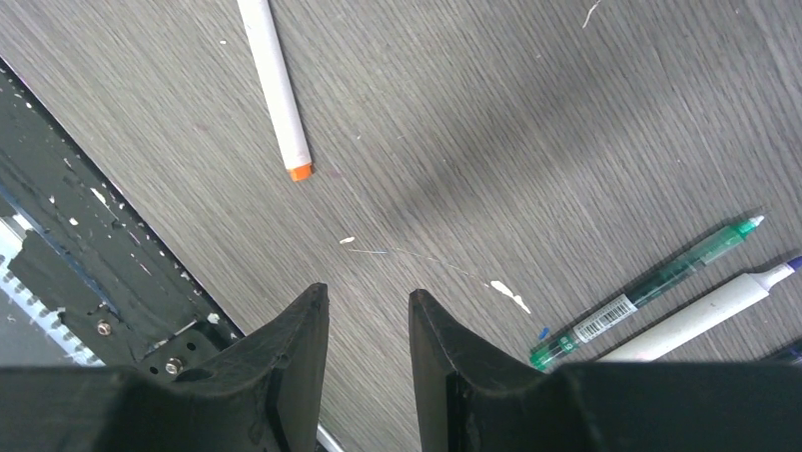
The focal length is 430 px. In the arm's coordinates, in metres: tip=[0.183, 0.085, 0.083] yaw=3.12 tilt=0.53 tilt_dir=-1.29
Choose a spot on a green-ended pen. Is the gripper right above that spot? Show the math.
Green-ended pen: at (728, 237)
Where the gripper would land: (395, 226)
Offset right in the image ≈ 0.146 m
Offset up in the image ≈ 0.007 m (measured parallel to the ground, though from here the point appears below the landing spot)
Image right, in the arm's axes = (cos(yaw), sin(yaw)) = (cos(3.12), sin(3.12)) = (-1.000, 0.022)
Image up, in the arm's axes = (-sin(yaw), cos(yaw)) = (-0.022, -1.000)
Move = offset right × image right + offset up × image up = 0.146 × (-1.000, 0.022) + 0.007 × (-0.022, -1.000) = (-0.146, -0.004) m
Goal = tip + move = (0.183, 0.085) + (-0.146, -0.004) = (0.037, 0.081) m
Length of the move = √((-0.146)² + (-0.004)²) = 0.146 m
Lined up (within 0.02 m)? 0.146 ≥ 0.02, so no
